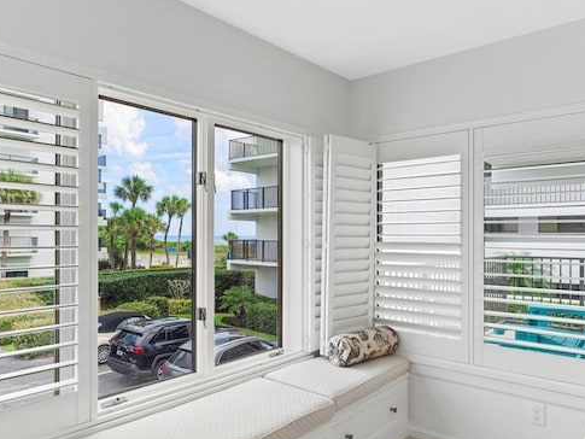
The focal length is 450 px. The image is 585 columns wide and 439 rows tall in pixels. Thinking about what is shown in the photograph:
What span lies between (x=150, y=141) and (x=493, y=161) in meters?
2.00

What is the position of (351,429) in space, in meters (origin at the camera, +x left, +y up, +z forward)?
(-0.33, -1.19, 2.53)

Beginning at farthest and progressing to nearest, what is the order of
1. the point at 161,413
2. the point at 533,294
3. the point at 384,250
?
the point at 384,250 → the point at 533,294 → the point at 161,413

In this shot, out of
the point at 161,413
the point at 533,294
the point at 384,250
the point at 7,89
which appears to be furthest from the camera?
the point at 384,250

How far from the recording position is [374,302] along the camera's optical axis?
3.22 metres

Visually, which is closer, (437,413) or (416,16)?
(416,16)

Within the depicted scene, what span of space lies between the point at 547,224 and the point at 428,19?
131 cm

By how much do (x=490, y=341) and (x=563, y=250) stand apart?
69 cm

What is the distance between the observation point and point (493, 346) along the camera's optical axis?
272 cm

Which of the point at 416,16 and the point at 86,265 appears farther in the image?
the point at 416,16

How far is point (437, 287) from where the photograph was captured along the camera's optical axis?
2941 millimetres

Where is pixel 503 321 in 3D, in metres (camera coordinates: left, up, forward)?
(-1.26, -0.61, 2.68)

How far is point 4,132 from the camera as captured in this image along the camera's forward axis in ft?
5.36

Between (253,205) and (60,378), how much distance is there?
1.42m

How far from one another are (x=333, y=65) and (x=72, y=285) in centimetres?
220

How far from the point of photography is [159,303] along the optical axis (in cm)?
226

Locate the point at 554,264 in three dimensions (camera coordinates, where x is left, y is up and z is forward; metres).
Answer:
(-1.44, -0.25, 2.48)

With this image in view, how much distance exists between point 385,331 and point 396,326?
128 millimetres

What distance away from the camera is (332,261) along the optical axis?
9.61 feet

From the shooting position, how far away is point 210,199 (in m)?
2.45

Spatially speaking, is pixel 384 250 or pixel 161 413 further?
pixel 384 250

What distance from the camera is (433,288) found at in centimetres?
295

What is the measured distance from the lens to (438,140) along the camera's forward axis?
298 centimetres
